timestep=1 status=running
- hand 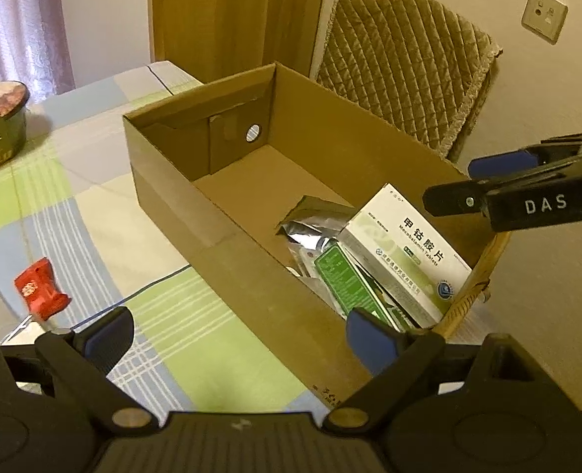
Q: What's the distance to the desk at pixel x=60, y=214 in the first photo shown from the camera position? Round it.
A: ~38 cm
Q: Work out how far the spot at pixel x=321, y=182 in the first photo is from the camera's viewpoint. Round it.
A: ~48 cm
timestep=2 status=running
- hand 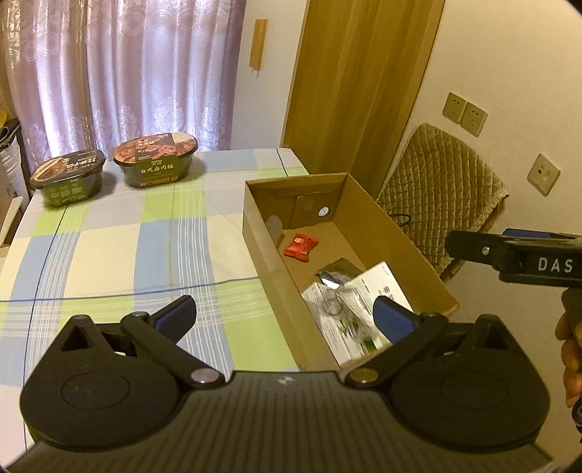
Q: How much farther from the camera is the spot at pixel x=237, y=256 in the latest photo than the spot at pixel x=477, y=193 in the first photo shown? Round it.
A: 31 cm
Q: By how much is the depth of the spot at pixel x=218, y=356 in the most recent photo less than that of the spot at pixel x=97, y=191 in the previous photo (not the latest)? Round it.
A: 6 cm
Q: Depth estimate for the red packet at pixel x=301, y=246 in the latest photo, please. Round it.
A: ~51 cm
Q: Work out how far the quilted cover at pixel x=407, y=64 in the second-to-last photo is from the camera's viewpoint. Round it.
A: ~73 cm
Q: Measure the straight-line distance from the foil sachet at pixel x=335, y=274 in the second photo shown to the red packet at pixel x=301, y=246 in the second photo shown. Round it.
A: ~9 cm
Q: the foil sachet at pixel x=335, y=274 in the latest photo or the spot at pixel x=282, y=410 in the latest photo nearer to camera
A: the spot at pixel x=282, y=410 in the latest photo
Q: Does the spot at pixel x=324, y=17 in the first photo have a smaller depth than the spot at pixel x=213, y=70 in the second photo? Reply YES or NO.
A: YES
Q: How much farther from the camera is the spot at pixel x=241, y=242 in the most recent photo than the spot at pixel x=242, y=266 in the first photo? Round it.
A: 25 cm
